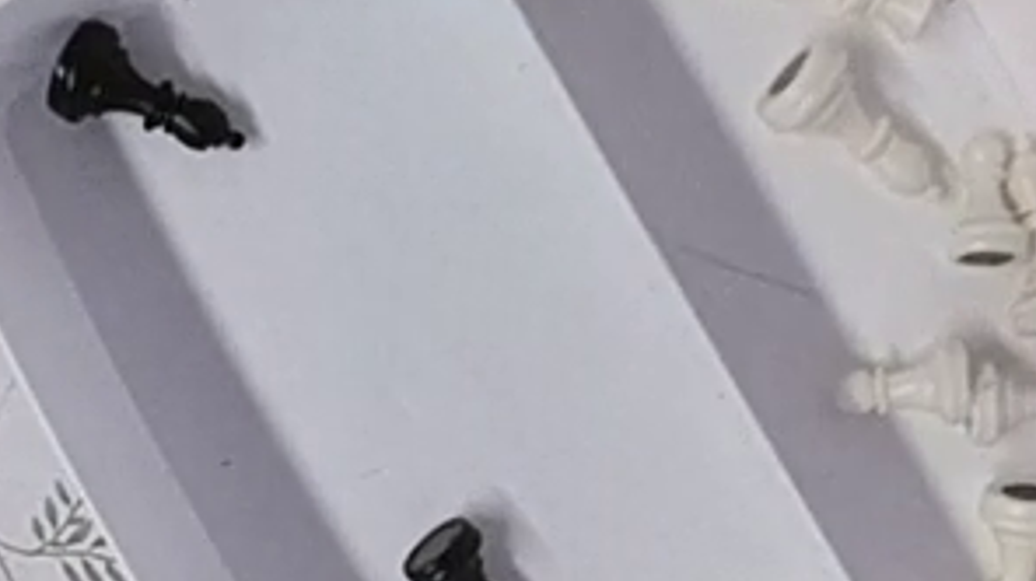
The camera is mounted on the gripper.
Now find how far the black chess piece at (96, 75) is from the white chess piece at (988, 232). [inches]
Approx. 6.5 inches
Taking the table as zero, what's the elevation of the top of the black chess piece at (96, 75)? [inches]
Approx. 0.8 inches
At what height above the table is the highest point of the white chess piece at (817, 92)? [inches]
Approx. 0.7 inches
